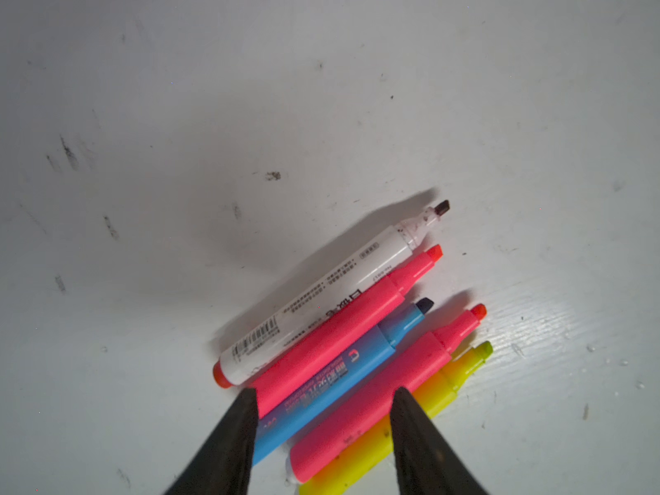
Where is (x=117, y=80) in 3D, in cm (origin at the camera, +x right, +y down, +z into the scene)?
(-9.7, -7.2, 12.3)

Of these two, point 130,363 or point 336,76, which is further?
point 130,363

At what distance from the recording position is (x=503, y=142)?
0.417ft

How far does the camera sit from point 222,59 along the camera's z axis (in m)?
0.122

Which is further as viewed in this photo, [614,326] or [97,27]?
[614,326]

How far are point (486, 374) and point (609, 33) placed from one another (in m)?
0.152

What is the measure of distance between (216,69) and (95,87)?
0.188ft

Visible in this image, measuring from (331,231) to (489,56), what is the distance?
99 millimetres

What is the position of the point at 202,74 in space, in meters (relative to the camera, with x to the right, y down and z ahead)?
(-0.058, -0.073, 0.123)

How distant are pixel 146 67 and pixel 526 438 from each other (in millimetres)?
253

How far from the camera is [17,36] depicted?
120 millimetres

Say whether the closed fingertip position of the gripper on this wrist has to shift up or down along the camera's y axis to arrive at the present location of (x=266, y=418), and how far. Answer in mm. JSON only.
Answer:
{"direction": "down", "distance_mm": 31}

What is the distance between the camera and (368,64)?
122 millimetres

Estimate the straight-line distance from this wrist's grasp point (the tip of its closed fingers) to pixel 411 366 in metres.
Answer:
0.056

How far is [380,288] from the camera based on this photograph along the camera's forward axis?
0.128 meters

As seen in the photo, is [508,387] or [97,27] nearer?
[97,27]

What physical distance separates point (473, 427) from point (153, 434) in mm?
171

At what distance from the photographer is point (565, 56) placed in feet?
0.398

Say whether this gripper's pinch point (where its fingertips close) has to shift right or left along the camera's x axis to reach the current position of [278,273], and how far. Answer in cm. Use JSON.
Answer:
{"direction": "left", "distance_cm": 2.2}

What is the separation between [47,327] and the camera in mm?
142

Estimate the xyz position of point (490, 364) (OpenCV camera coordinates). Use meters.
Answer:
(0.080, 0.055, 0.144)

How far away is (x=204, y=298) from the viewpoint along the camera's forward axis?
0.140 m

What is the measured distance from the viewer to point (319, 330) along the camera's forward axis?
0.132 meters

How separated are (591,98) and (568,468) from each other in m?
0.172

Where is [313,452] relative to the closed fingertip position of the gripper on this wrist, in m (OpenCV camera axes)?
(-0.005, 0.046, 0.045)
